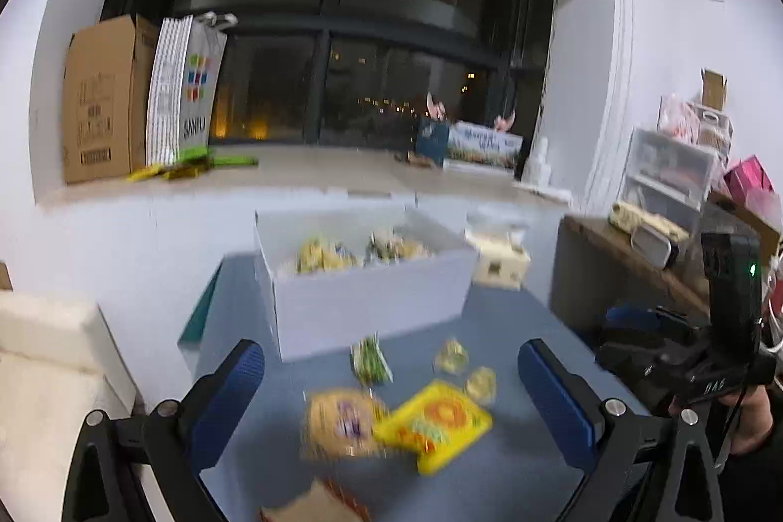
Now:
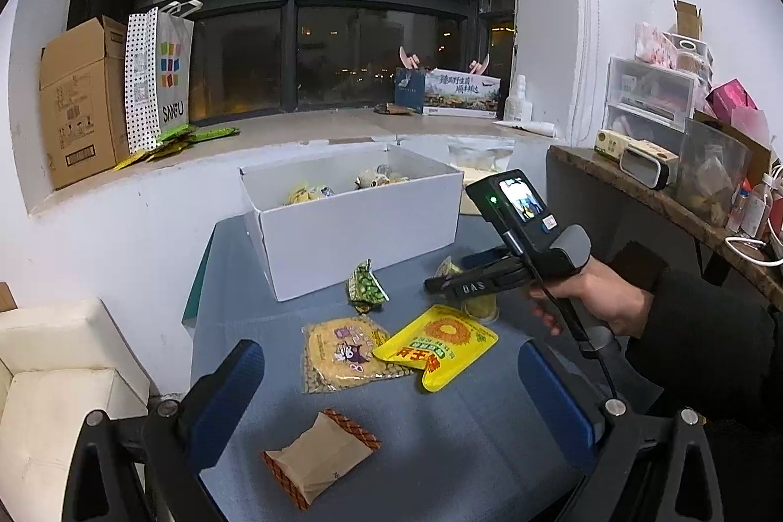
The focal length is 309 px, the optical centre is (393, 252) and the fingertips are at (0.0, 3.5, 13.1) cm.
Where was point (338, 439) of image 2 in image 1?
[333, 508]
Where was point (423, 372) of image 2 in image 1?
[418, 455]
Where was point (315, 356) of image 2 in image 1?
[315, 426]
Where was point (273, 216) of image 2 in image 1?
[287, 287]
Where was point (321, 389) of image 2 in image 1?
[320, 459]
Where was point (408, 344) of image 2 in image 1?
[406, 425]
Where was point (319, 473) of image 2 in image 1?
out of view
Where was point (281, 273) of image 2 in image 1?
[287, 333]
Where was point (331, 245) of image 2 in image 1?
[341, 315]
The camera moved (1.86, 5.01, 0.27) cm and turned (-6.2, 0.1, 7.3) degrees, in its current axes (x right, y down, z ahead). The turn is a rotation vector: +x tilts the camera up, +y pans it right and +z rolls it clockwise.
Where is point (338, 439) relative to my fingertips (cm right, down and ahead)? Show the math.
In image 1: (333, 508)
Lens distortion: large, but it mostly cancels out here
Without the rotation = (333, 508) rotated by (6.2, -0.1, -7.3) degrees = (366, 461)
Parallax in x = 366 - 338 = 28 px
Pixels from centre = 366 - 393 = -27 px
Depth = (focal length * move right - pixels from centre * move ahead) / parallax = (309 * 1.86 - (-27) * 0.27) / 28 = (574.74 - (-7.29)) / 28 = 582.03 / 28 = 20.8 cm
Right of the camera ≈ -4.3 cm
Down from the camera ≈ 14.7 cm
Offset = (right, down, depth) - fingertips = (-4.3, 14.7, 20.8) - (0.0, 3.5, 13.1) = (-4.3, 11.2, 7.7) cm
Between the fingers? no
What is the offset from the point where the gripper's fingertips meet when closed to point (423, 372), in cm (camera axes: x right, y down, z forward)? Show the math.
In image 1: (418, 455)
Lens distortion: too large to triangulate
Depth ≈ 25.2 cm
Right of the camera ≈ 2.6 cm
Down from the camera ≈ 10.4 cm
Offset = (right, down, depth) - fingertips = (2.6, 10.4, 25.2) - (0.0, 3.5, 13.1) = (2.6, 6.9, 12.1) cm
Between the fingers? no
